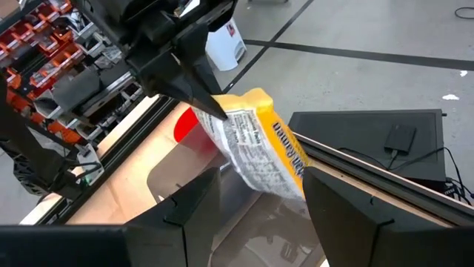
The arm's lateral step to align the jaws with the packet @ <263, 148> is 0.010 m to the right.
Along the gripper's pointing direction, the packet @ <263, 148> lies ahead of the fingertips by 0.089 m.
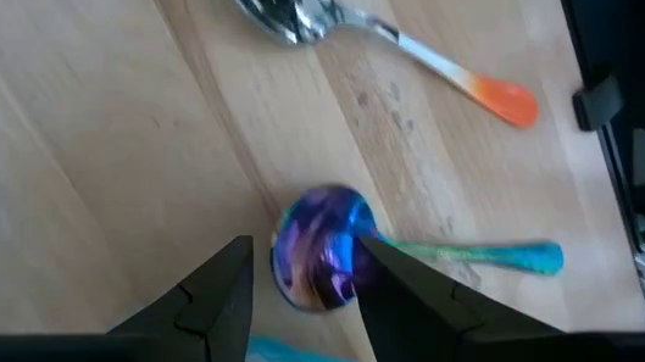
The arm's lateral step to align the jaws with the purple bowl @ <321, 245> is 0.007 m to the right.
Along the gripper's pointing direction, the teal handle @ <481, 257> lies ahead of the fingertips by 0.081 m.
